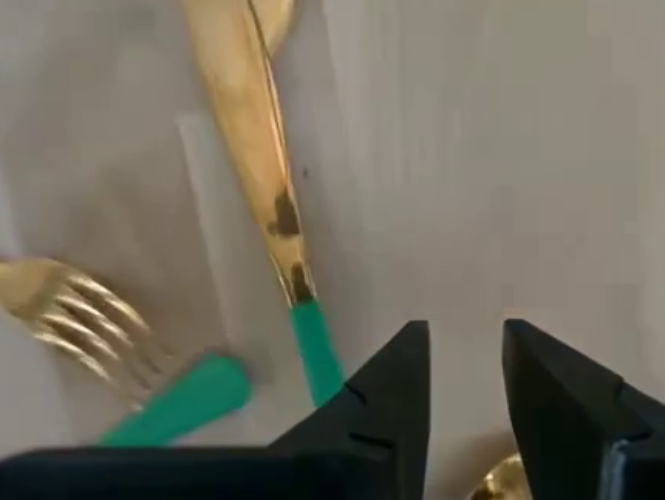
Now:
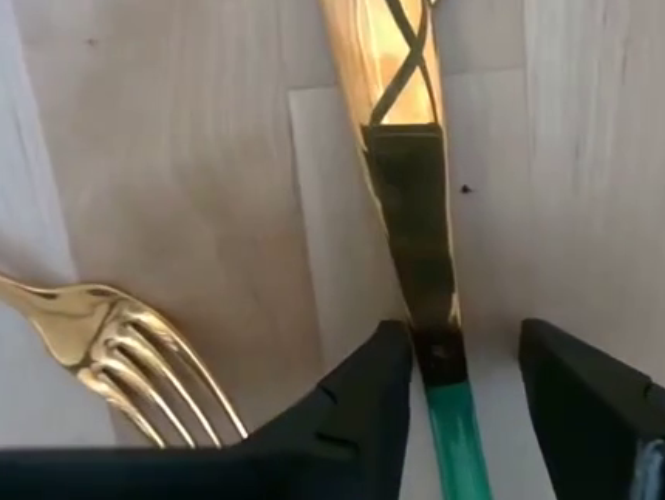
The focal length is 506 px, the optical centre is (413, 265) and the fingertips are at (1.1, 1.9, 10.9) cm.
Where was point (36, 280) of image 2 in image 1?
out of view
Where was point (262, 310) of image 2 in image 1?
[169, 272]
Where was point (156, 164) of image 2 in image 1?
[84, 172]
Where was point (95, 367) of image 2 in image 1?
[40, 319]
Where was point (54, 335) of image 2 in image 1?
[8, 296]
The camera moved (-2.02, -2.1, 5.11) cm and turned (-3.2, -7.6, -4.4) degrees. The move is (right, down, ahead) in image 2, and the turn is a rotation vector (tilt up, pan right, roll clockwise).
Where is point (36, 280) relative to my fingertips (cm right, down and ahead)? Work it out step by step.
Same point in image 1: out of view, so can't triangulate
Estimated depth ~ 10.0 cm
Right of the camera = (x - centre x) * depth / focal length = (36 - 413) * 10.0 / 506 = -7.5 cm
Down from the camera = (y - centre y) * depth / focal length = (280 - 265) * 10.0 / 506 = 0.3 cm
Offset = (right, down, depth) - fingertips = (-7.5, 0.3, 10.0) - (1.1, 1.9, 10.9) = (-8.6, -1.6, -0.9) cm
Is that point where the fingertips would close? no
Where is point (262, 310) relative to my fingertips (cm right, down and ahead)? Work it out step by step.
Same point in image 1: (169, 272)
Lens distortion: small
Without the rotation = (169, 272) rotated by (3.2, 7.6, 4.4) degrees = (248, 229)
Shift in y = 229 - 310 = -81 px
Pixels from centre = 229 - 265 = -36 px
Depth = (focal length * move down - pixels from centre * move ahead) / shift = (506 * (-2.1) - (-36) * 5.11) / (-81) = (-1062.6 - (-183.96)) / (-81) = -878.64 / (-81) = 10.8 cm
Right of the camera = (x - centre x) * depth / focal length = (262 - 413) * 10.8 / 506 = -3.2 cm
Down from the camera = (y - centre y) * depth / focal length = (310 - 265) * 10.8 / 506 = 1.0 cm
Offset = (right, down, depth) - fingertips = (-3.2, 1.0, 10.8) - (1.1, 1.9, 10.9) = (-4.3, -0.9, -0.1) cm
Is that point where the fingertips would close? maybe
